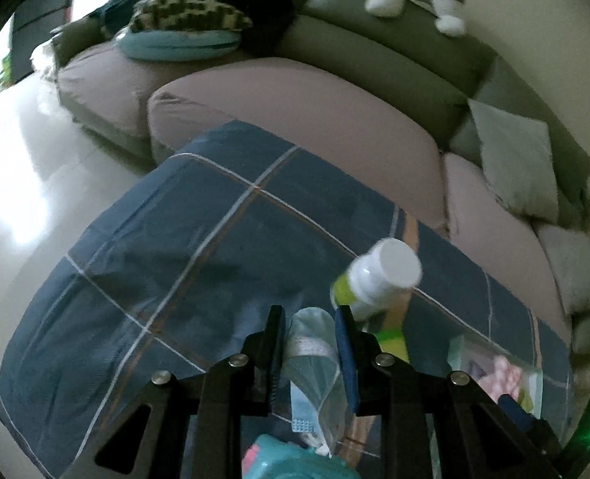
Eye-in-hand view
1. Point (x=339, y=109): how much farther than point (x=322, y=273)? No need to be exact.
0.26 m
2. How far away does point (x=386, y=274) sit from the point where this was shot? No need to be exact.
0.19 m
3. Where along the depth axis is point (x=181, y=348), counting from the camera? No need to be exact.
0.19 m
